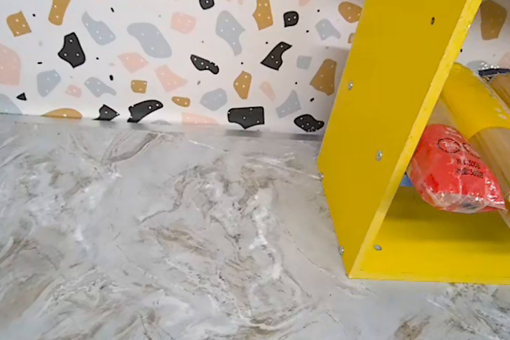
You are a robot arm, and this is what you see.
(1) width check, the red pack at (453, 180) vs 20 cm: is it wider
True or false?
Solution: False.
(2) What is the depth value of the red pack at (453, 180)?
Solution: 17.0 in.
